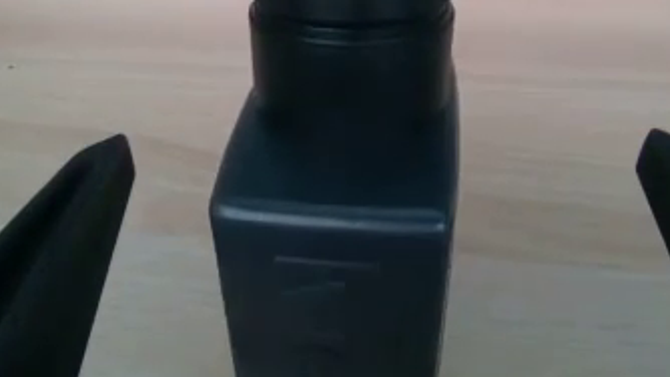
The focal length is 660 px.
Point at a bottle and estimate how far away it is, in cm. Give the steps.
Location: (346, 301)
Edge pixels: (219, 170), (455, 183)
Apparent size = √((455 − 219)² + (183 − 170)²) = 236 px
Real size ≈ 3.2 cm
Depth = focal length × real size ÷ apparent size = 660 × 3.2 ÷ 236 = 8.9 cm
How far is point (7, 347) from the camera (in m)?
0.074
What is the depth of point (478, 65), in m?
0.337
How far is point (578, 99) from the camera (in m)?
0.312
